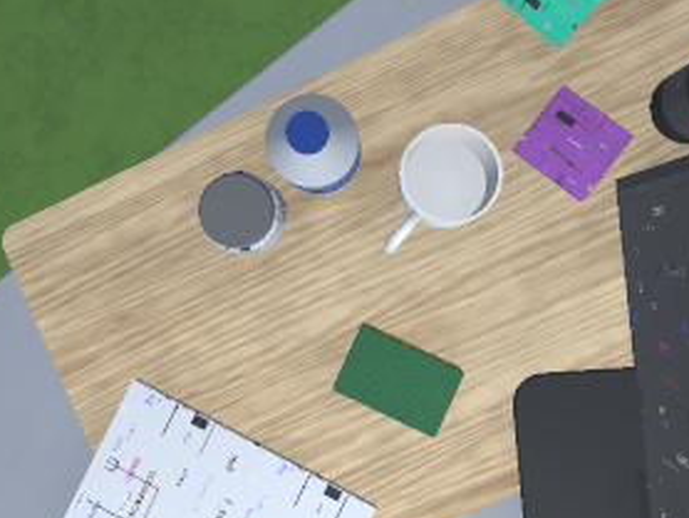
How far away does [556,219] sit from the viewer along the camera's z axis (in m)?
0.974

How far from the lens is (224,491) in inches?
38.11

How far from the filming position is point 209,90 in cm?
174.0

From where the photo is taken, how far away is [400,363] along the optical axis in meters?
0.938

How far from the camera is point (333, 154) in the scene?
83.7cm

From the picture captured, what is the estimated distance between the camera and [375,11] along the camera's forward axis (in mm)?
979

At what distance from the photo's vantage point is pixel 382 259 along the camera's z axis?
3.210 ft

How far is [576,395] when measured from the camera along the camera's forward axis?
3.162ft

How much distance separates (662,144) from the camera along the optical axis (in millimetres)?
971
